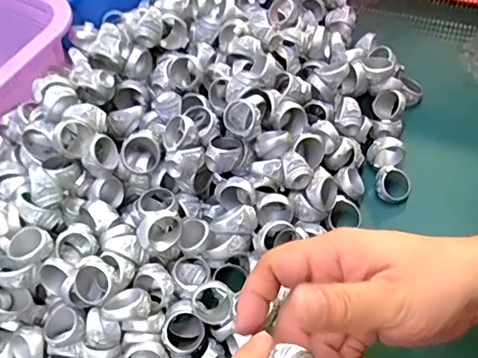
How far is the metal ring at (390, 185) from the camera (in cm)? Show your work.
Endpoints: (392, 165), (392, 205)
True size: about 2.9 cm
Size in pixels = 205 - 165 = 40 px
Focal length: about 510 px
Distance from the camera = focal length * true size / size in pixels = 510 * 2.9 / 40 = 37.0 cm
